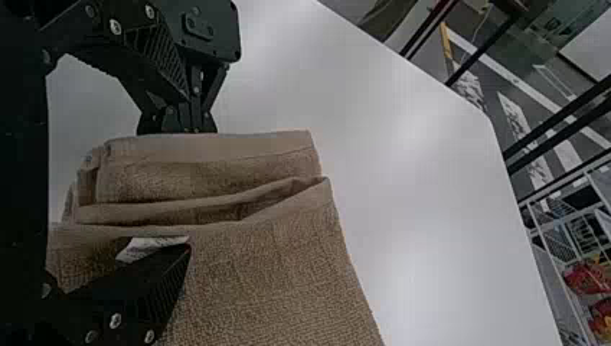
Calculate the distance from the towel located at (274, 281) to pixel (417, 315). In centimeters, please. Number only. 15.1
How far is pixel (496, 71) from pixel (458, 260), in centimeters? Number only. 522.3
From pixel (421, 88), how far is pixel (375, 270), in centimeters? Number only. 43.8
